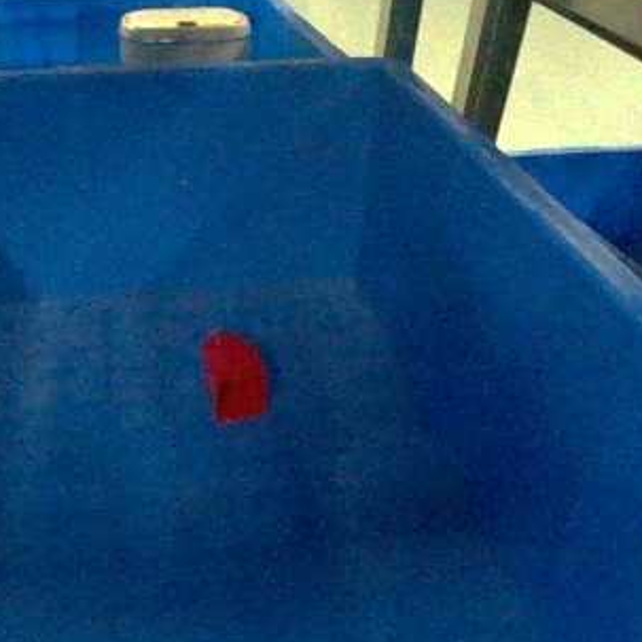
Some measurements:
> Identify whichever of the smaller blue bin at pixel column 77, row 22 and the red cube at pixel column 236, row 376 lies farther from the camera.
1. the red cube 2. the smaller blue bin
2.
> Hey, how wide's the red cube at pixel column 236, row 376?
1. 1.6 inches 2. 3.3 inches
1.
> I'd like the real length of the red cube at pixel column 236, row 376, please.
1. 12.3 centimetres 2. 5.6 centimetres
2.
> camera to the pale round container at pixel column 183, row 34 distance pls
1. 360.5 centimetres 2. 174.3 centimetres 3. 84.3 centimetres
3.
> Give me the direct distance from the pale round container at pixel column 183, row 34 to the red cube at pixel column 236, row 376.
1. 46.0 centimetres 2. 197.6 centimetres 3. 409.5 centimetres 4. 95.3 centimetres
1.
